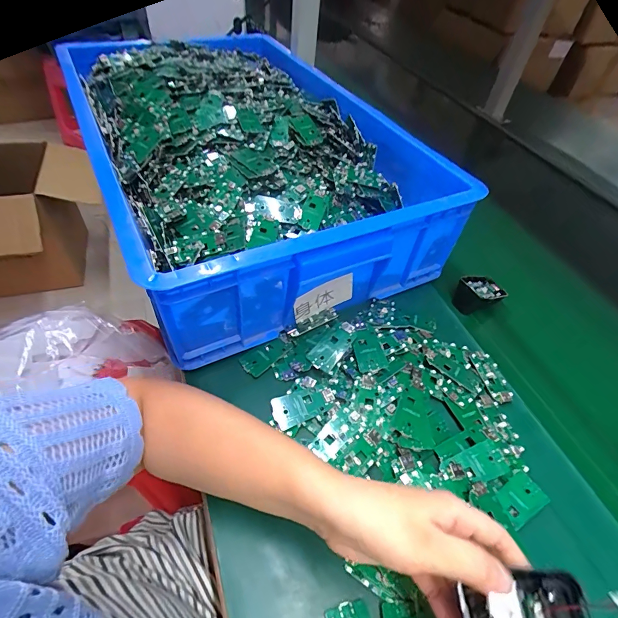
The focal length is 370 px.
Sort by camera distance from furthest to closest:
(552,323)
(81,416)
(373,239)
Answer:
(552,323) > (373,239) > (81,416)

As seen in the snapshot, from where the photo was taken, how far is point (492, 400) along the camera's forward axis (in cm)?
40.9

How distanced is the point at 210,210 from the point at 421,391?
1.088 ft

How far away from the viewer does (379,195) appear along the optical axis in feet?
1.811

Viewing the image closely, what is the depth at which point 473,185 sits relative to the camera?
0.434m

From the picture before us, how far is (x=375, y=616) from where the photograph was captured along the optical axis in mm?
280

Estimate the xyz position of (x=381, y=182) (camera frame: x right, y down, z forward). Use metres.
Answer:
(0.108, -0.189, 0.556)

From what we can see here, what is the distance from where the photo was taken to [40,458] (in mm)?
210

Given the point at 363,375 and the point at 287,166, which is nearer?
the point at 363,375

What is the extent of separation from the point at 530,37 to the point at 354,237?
2.822 feet

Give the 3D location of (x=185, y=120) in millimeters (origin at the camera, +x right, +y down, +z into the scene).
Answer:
(-185, -284, 564)

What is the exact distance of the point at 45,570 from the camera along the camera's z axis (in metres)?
0.204

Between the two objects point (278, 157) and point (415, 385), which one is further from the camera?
point (278, 157)

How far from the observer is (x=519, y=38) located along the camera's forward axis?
0.847 metres

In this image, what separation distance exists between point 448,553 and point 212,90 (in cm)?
66.8

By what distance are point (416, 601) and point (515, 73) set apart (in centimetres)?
109.4

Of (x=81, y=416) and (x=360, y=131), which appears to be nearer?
(x=81, y=416)

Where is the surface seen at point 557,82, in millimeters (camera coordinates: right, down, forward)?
(1251, -1141, 1882)

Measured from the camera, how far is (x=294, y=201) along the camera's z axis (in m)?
0.509

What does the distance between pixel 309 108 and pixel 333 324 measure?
0.384 metres

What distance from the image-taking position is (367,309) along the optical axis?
478mm

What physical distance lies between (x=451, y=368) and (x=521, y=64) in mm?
874

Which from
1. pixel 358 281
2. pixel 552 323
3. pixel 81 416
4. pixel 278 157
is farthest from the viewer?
pixel 552 323
